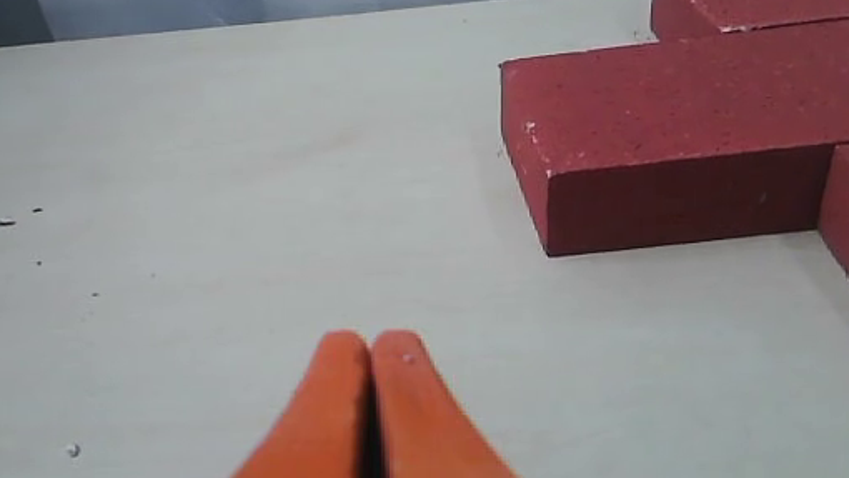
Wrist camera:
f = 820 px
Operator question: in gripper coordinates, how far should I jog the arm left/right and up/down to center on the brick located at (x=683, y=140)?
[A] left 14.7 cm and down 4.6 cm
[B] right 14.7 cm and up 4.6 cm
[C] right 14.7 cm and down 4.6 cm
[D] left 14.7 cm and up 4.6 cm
[C]
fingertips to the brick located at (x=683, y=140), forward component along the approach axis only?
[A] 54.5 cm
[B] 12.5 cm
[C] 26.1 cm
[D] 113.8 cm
[C]
